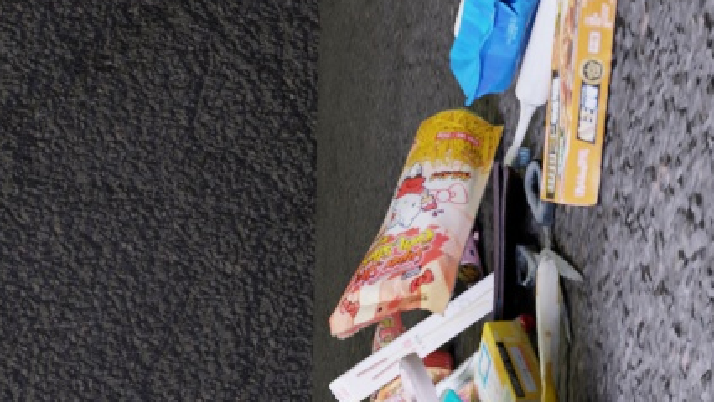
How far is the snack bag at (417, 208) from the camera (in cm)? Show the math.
Edges: (455, 108), (345, 338)
Actual size ~ 21.4 cm
Size in the image = sqrt((455 - 345)**2 + (338 - 108)**2) = 255 px
Focal length ~ 1540 px
Depth = focal length * actual size / size in the image = 1540 * 21.4 / 255 = 129.2 cm
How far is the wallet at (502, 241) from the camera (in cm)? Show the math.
Edges: (501, 162), (507, 317)
Actual size ~ 12.1 cm
Size in the image = sqrt((507 - 501)**2 + (317 - 162)**2) = 155 px
Depth = focal length * actual size / size in the image = 1540 * 12.1 / 155 = 120.2 cm
